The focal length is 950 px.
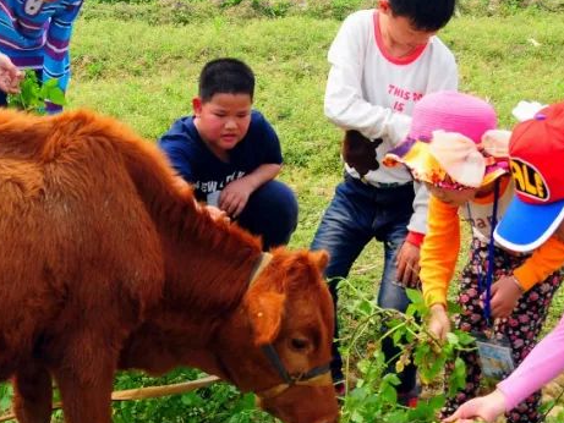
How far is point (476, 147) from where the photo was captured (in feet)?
12.8

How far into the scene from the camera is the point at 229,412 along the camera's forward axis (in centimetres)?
489

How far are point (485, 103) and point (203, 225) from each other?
1.33 meters

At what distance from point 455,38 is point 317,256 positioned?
8623mm

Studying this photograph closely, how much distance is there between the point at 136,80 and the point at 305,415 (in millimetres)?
6899

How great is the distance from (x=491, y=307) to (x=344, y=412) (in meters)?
0.80

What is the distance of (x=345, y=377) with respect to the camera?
4.38 m

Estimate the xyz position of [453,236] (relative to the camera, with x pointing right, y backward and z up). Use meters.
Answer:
(0.75, -4.36, -0.11)

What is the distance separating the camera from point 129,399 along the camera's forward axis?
464cm

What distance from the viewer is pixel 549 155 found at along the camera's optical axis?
3.14 m

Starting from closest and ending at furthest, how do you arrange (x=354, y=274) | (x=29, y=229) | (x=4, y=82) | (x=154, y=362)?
(x=29, y=229), (x=154, y=362), (x=4, y=82), (x=354, y=274)

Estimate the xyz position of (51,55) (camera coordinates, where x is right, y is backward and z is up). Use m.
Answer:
(-1.38, -5.66, 0.94)

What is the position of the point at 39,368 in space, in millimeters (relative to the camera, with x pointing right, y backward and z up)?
(-982, -3779, -638)

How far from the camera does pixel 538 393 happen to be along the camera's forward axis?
15.1 feet

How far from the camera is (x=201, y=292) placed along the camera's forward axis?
12.8 feet

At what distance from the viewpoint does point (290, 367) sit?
3.99m

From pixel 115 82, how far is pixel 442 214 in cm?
659

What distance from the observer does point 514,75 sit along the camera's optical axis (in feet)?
34.9

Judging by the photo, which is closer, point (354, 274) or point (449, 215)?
point (449, 215)

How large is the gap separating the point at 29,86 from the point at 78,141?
1550mm

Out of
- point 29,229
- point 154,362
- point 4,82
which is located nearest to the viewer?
point 29,229

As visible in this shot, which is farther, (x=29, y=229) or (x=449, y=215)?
(x=449, y=215)

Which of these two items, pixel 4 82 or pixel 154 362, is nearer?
pixel 154 362
